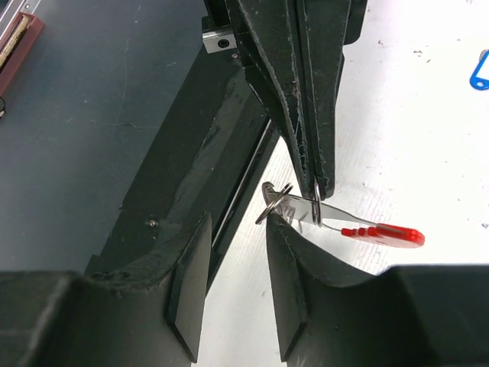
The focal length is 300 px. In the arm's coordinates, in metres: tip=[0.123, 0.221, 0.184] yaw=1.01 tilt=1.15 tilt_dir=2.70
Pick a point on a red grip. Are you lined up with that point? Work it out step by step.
Red grip: pixel (386, 235)
Going straight down, the gripper lands at: (283, 244)
Offset right in the picture ≈ 0.072 m
Offset up in the picture ≈ -0.007 m (measured parallel to the ground, though from here the point appears above the landing spot)
Picture right, in the arm's axes = (cos(yaw), sin(yaw)) = (cos(1.01), sin(1.01)) = (0.532, 0.847)
Picture up, in the arm's axes = (-sin(yaw), cos(yaw)) = (-0.847, 0.532)
Move = offset right × picture right + offset up × picture up = 0.072 × (0.532, 0.847) + (-0.007) × (-0.847, 0.532) = (0.044, 0.057) m
Goal = tip + move = (0.123, 0.221) + (0.044, 0.057) = (0.167, 0.278) m
Length of the move = √(0.044² + 0.057²) = 0.072 m
Lined up (within 0.02 m)? 0.072 ≥ 0.02, so no
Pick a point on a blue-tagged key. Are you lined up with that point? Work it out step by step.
Blue-tagged key: pixel (479, 79)
Going straight down, the gripper lands at: (283, 244)
Offset right in the picture ≈ 0.212 m
Offset up in the picture ≈ 0.167 m
Picture right, in the arm's axes = (cos(yaw), sin(yaw)) = (cos(1.01), sin(1.01)) = (0.532, 0.847)
Picture up, in the arm's axes = (-sin(yaw), cos(yaw)) = (-0.847, 0.532)
Move = offset right × picture right + offset up × picture up = 0.212 × (0.532, 0.847) + 0.167 × (-0.847, 0.532) = (-0.029, 0.268) m
Goal = tip + move = (0.123, 0.221) + (-0.029, 0.268) = (0.094, 0.489) m
Length of the move = √((-0.029)² + 0.268²) = 0.270 m
Lined up (within 0.02 m)? 0.270 ≥ 0.02, so no
